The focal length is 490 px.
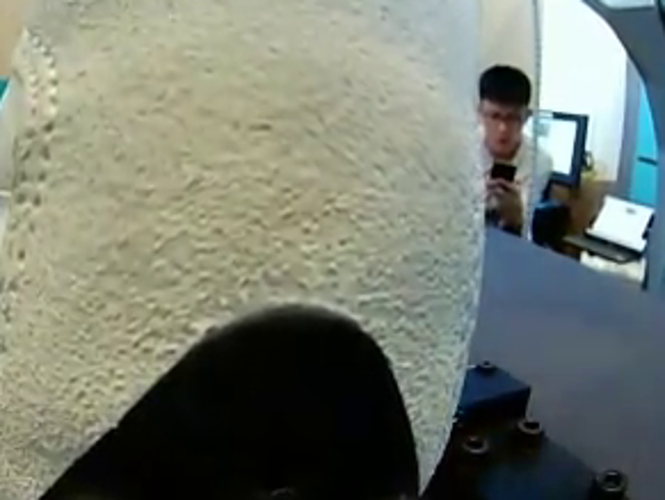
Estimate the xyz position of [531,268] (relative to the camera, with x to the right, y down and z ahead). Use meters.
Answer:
(0.158, 0.020, 0.359)

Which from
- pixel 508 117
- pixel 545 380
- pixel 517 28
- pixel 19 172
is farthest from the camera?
pixel 517 28

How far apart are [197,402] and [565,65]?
328.9 centimetres

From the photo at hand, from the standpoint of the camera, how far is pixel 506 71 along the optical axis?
1471 mm

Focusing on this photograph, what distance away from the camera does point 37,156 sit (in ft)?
0.17

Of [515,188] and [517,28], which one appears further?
[517,28]

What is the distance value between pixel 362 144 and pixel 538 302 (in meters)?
0.26

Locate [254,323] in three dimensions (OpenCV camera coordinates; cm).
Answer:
(-0.9, 0.9, 5.9)

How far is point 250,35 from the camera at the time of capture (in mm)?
57

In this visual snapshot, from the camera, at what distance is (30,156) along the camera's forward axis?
0.172 feet

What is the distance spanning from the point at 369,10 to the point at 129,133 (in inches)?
1.50

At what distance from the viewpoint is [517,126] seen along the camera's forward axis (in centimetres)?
156.7

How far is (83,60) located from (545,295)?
0.31 metres

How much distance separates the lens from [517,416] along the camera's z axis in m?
0.10

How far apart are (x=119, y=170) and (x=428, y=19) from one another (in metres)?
0.05

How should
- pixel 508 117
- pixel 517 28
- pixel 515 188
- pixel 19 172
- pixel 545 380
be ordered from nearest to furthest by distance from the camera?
pixel 19 172
pixel 545 380
pixel 508 117
pixel 515 188
pixel 517 28

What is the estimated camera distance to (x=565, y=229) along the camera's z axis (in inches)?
92.77

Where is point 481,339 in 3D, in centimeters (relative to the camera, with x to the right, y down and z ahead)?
(7.4, 4.4, 22.7)

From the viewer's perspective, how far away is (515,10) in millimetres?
2571

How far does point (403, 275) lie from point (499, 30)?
2939 mm

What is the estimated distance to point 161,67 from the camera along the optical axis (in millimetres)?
55

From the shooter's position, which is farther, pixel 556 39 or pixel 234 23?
pixel 556 39
